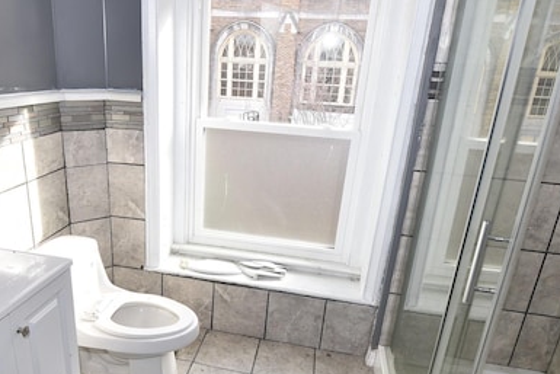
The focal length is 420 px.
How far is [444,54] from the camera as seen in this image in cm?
178

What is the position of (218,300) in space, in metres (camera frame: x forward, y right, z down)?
(2.24, -0.34, 0.62)

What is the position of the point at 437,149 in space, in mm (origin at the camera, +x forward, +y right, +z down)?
(1819, 621, -145)

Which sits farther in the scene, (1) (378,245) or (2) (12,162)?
(1) (378,245)

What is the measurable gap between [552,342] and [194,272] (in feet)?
5.72

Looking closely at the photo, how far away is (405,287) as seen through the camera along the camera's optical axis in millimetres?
2019

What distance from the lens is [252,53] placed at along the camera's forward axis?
2.13 metres

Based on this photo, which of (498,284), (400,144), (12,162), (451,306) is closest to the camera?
(498,284)

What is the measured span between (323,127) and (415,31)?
2.00ft

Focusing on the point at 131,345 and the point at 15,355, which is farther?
the point at 131,345

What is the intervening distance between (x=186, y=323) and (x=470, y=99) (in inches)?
53.5

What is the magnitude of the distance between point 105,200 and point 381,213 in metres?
1.35

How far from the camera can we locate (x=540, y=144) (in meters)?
0.95

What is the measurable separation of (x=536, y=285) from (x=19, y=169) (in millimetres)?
2281

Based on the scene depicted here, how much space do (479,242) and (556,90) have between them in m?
0.41

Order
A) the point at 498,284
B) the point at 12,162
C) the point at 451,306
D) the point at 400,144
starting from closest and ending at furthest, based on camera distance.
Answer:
the point at 498,284 → the point at 451,306 → the point at 12,162 → the point at 400,144

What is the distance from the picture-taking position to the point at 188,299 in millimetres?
2247

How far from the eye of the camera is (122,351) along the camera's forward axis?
157cm

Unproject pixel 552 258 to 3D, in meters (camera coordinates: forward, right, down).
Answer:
(2.00, 1.17, 0.32)

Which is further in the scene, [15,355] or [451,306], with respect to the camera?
[451,306]

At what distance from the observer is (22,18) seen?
1.56 meters

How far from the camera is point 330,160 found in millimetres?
2254

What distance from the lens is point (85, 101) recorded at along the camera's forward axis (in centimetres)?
187
